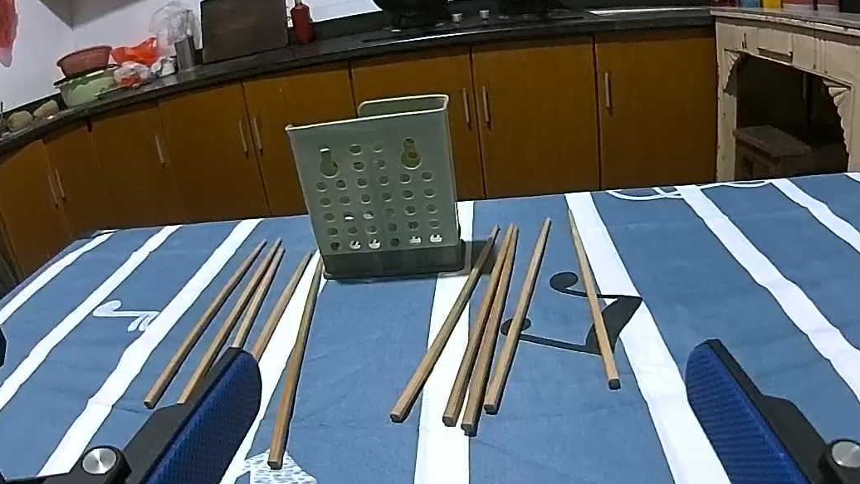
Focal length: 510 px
**Question:** Hey, how wide's the perforated utensil holder? I need it in m.
**Answer:** ~0.130 meters.

